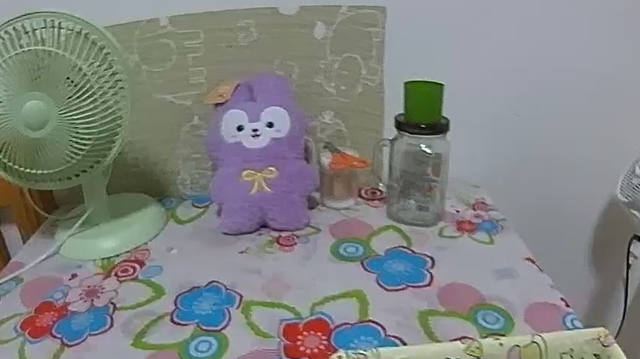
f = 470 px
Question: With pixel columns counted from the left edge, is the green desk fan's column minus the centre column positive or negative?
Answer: Negative.

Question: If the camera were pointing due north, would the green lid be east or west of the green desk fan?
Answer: East.

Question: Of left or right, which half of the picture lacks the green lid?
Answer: Left.

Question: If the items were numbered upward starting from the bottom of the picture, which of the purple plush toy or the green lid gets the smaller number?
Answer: The purple plush toy.

